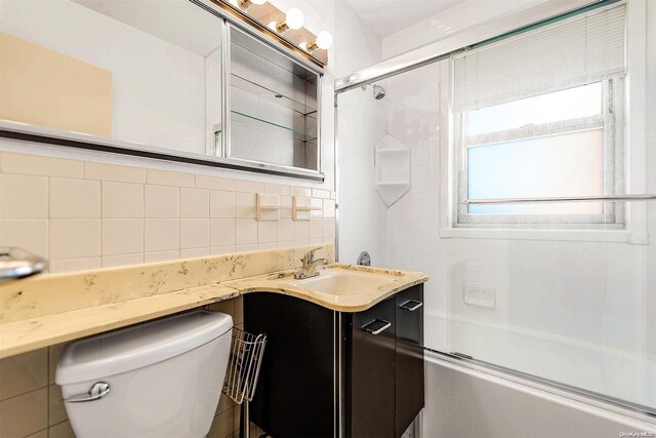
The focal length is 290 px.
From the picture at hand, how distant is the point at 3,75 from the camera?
0.72 m

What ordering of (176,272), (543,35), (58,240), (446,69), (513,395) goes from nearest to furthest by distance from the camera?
1. (58,240)
2. (176,272)
3. (513,395)
4. (543,35)
5. (446,69)

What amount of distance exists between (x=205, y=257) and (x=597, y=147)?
1.97 m

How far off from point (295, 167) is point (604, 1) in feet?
4.58

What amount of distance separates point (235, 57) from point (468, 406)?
6.19ft

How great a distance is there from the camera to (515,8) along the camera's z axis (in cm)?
176

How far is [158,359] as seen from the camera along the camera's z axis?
715mm

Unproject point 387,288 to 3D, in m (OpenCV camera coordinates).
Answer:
(0.21, 0.25, 1.03)

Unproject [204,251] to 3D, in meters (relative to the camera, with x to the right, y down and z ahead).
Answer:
(-0.47, 0.12, 1.09)

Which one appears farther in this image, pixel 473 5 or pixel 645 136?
pixel 473 5

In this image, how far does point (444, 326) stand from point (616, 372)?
778 millimetres

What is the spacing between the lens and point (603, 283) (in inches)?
57.6

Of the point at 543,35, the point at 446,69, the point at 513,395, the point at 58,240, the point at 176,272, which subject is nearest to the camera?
the point at 58,240

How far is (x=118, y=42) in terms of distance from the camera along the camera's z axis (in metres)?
0.93

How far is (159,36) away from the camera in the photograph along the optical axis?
3.37 feet

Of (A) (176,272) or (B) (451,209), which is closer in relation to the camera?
(A) (176,272)

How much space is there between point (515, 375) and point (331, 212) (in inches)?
46.5

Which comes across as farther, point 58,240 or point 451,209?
point 451,209

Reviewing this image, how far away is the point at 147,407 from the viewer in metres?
0.71

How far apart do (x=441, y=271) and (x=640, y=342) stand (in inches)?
38.1

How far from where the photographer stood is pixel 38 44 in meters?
0.79

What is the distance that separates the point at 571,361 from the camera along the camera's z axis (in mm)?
1448

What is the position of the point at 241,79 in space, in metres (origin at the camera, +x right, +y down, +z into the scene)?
(-0.38, -0.62, 1.28)
